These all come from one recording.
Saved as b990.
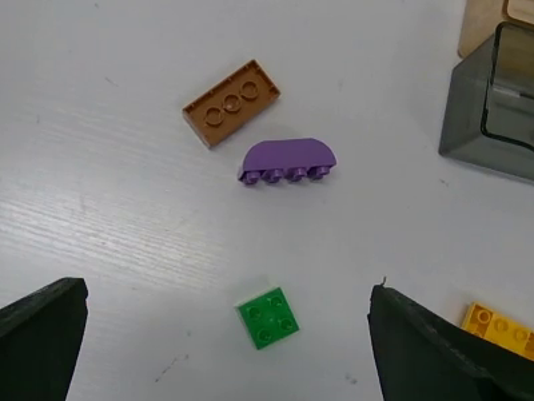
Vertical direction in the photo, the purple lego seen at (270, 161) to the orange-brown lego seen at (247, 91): up.
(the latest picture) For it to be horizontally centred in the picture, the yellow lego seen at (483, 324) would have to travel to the left.
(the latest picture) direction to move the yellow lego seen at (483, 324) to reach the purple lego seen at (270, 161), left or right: left
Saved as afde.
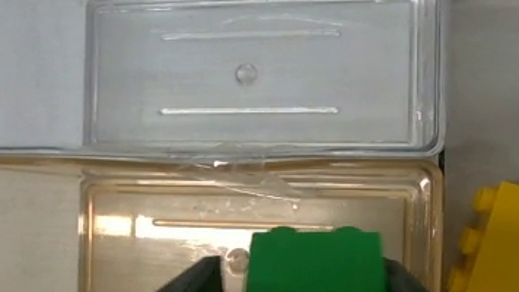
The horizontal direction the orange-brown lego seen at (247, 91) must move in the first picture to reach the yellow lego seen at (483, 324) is right.
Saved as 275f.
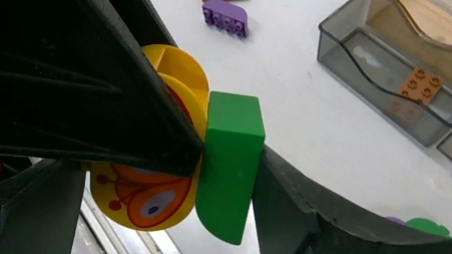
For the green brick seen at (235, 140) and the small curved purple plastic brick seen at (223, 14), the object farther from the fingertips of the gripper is the small curved purple plastic brick.
